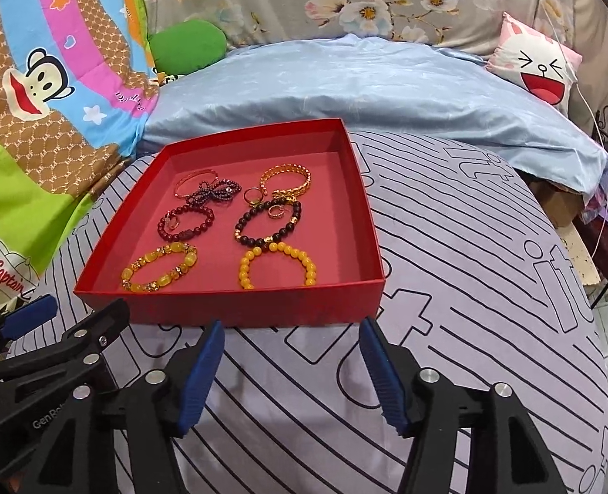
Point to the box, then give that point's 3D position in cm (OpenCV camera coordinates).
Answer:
(224, 310), at (-5.1, 4.1, 16.6)

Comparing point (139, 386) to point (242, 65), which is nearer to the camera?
point (139, 386)

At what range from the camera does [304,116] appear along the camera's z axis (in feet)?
1.46

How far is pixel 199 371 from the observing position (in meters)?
0.08

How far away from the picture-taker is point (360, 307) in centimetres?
16.2

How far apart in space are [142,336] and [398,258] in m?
0.22

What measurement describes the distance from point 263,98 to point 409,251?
388 millimetres

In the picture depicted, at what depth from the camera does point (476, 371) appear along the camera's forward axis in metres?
0.14

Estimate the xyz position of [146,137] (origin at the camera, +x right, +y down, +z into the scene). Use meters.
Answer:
(-0.341, -0.243, 0.482)

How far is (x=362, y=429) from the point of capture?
13.4 cm

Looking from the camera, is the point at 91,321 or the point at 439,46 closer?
the point at 91,321

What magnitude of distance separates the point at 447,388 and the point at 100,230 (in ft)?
1.32

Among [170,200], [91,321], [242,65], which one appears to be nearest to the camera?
[91,321]

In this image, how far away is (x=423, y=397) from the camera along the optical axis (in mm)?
66

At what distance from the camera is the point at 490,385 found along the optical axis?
134 millimetres

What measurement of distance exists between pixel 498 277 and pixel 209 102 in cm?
55.2

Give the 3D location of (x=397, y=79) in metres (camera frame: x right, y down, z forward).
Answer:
(0.210, -0.370, 0.488)

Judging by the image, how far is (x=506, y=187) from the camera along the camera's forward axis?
26.9 cm
